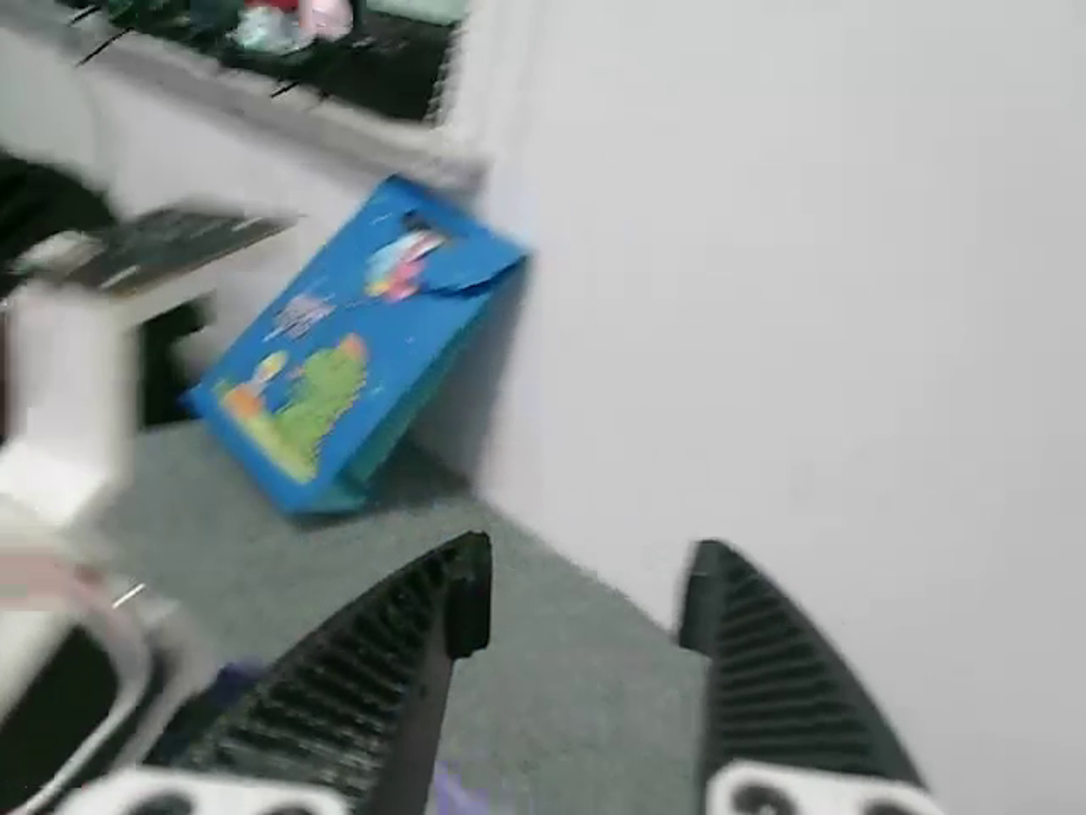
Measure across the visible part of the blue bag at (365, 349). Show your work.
True span ≈ 29.3 cm
Edges: (252, 474), (479, 224)
Apparent span = √((479 − 252)² + (474 − 224)²) = 338 px
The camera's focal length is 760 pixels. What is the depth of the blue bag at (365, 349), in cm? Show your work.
Distance from the camera = focal length × true span / apparent span = 760 × 29.3 / 338 = 65.9 cm
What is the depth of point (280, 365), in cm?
69.6
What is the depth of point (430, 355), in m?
0.63
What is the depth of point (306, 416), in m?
0.65
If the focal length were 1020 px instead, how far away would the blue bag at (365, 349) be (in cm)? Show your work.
Distance from the camera = focal length × true span / apparent span = 1020 × 29.3 / 338 = 88.4 cm
